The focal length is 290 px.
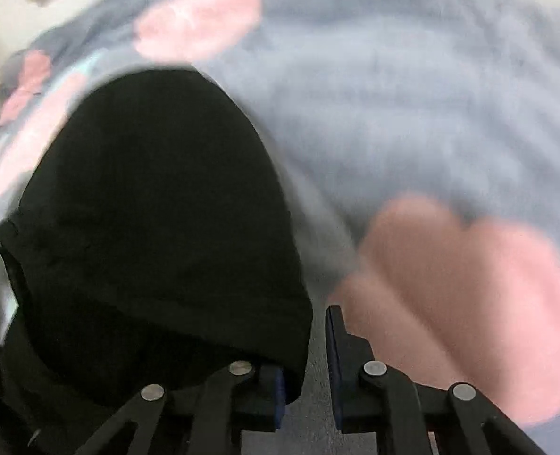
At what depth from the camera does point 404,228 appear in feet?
0.497

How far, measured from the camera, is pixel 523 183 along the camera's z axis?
13.6cm

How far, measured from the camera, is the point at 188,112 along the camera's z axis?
0.170 metres

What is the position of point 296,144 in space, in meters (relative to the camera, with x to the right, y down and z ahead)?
(0.011, -0.056, 0.193)

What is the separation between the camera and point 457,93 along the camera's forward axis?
0.572ft

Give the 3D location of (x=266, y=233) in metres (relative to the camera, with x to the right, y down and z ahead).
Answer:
(-0.006, 0.003, 0.134)

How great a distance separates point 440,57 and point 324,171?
156 mm

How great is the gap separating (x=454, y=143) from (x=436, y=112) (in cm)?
2.9

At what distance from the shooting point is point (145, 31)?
1.085 ft

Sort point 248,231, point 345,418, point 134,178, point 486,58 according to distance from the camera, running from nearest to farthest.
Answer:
1. point 345,418
2. point 248,231
3. point 134,178
4. point 486,58

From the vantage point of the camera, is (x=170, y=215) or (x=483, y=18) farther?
(x=483, y=18)

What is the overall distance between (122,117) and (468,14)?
1.115 ft

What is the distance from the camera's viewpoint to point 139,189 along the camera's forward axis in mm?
152

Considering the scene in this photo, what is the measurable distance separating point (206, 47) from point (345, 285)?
0.967 feet

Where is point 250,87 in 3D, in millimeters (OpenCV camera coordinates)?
(-28, -120, 233)

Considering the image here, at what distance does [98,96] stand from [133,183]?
0.106m

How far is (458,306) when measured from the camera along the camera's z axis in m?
0.126

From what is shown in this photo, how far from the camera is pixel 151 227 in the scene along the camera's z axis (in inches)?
5.62

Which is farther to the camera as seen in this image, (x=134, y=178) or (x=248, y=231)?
(x=134, y=178)

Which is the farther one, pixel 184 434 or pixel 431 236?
pixel 431 236

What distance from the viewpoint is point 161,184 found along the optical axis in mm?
151

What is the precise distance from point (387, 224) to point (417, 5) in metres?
0.259

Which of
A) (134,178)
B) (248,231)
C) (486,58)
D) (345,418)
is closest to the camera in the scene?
(345,418)
